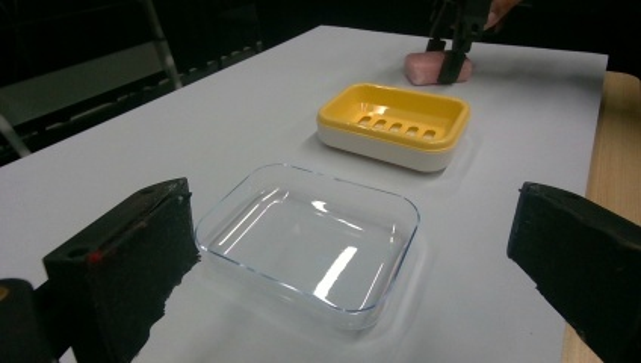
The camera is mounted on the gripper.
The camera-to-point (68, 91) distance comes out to one hundred thirty-five centimetres.
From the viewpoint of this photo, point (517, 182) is twenty-seven centimetres away.
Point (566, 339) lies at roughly seventeen centimetres from the camera.
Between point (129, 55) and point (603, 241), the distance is one hundred eighty centimetres.
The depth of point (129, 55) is one hundred forty-nine centimetres.
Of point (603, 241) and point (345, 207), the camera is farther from point (345, 207).
